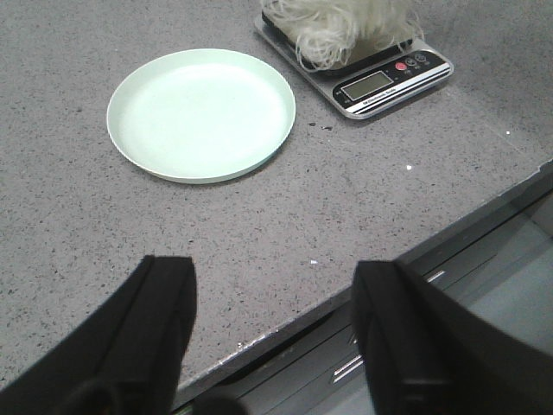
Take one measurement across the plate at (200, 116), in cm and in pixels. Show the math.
Physical size ~ 17.9 cm
Opposite edges: (106, 116), (294, 116)
Apparent size = 294 - 106 = 188 px
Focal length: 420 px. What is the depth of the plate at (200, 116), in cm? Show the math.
Distance = focal length * physical size / apparent size = 420 * 17.9 / 188 = 40.0 cm
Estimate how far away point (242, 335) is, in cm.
30.5
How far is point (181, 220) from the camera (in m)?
0.362
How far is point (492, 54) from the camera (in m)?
0.509
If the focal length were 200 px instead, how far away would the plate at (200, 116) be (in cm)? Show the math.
Distance = focal length * physical size / apparent size = 200 * 17.9 / 188 = 19.0 cm
